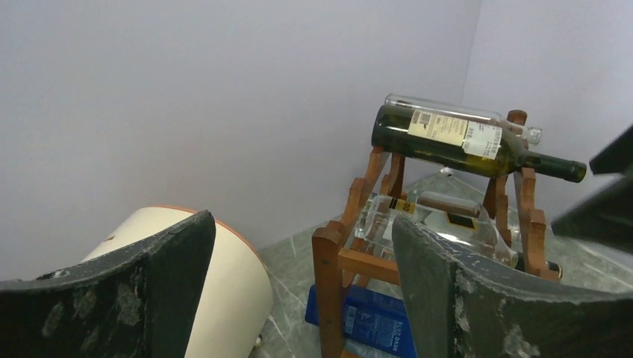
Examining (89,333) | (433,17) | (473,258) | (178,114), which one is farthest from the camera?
(433,17)

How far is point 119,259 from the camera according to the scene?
0.089m

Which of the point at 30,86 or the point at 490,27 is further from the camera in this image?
the point at 490,27

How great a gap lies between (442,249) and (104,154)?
51.9cm

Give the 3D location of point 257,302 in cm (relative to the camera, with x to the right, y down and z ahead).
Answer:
(-7.4, 15.5, 41.1)

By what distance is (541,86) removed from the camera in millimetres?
670

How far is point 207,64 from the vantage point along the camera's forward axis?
1.620ft

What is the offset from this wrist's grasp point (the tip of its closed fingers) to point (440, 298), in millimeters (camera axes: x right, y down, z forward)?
(42, 16, -57)

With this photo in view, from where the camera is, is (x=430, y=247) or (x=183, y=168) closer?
(x=430, y=247)

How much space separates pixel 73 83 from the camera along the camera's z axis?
420mm

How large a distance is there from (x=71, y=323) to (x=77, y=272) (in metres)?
0.020

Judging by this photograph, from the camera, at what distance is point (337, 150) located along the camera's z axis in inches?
27.48

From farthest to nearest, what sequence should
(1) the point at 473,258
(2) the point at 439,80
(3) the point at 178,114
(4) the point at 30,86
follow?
1. (2) the point at 439,80
2. (3) the point at 178,114
3. (4) the point at 30,86
4. (1) the point at 473,258

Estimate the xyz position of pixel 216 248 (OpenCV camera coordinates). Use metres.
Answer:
(-0.116, 0.079, 0.376)

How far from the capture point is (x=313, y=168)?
687mm

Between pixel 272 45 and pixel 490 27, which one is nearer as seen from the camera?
pixel 272 45

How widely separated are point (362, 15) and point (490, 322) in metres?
0.624

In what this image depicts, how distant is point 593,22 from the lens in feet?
1.861

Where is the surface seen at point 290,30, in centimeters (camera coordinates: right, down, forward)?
(-4.2, -25.2, 53.6)

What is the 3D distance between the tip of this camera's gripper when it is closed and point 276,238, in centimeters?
58.3

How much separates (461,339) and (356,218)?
1.075ft

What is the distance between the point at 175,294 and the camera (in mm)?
107

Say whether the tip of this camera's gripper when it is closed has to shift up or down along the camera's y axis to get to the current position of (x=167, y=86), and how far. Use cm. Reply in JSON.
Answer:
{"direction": "up", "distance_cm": 15.8}

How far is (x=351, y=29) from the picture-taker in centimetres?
59.1

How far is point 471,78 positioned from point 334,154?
1.347ft

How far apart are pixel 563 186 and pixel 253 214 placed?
0.671 metres

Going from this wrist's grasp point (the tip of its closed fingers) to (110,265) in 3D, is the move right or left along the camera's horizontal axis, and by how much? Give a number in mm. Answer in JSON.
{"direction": "left", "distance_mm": 48}
